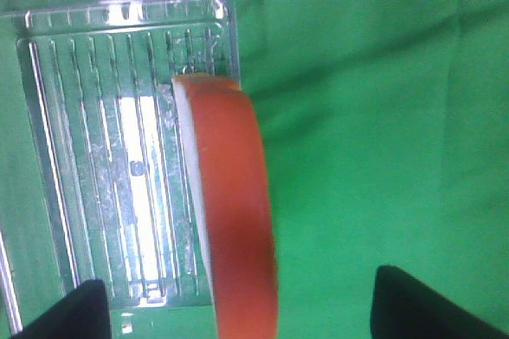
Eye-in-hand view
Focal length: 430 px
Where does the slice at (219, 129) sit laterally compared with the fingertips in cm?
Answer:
0.3cm left
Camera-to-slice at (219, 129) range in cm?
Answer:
approx. 12.7cm
